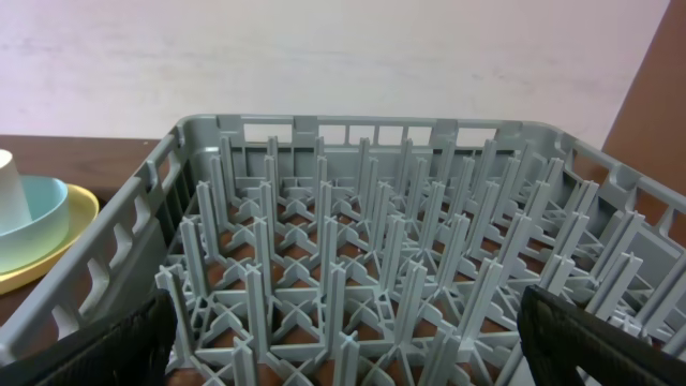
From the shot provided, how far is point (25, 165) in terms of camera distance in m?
0.486

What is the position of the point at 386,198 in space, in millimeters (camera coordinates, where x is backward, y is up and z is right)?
(-347, -7, 46)

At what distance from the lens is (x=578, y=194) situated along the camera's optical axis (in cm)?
37.9

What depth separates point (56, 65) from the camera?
0.532m

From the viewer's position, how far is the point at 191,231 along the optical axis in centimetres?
26.4

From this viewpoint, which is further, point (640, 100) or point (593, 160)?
point (640, 100)

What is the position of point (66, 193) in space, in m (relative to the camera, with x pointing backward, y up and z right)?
(-0.354, -0.002, -0.280)

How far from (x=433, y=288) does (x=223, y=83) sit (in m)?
0.447

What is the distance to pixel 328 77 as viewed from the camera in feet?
1.833

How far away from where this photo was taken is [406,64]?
55.5cm

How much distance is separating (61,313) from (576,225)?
39.5cm

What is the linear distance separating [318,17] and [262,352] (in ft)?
1.507

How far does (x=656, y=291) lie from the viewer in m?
0.293

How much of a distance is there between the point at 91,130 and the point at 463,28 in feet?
2.075

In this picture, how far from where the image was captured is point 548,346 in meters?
0.077

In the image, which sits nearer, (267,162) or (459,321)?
(459,321)

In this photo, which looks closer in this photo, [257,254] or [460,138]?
[257,254]

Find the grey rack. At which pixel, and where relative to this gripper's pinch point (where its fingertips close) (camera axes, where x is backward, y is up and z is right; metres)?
(364, 236), offset (-0.289, -0.015, 0.028)
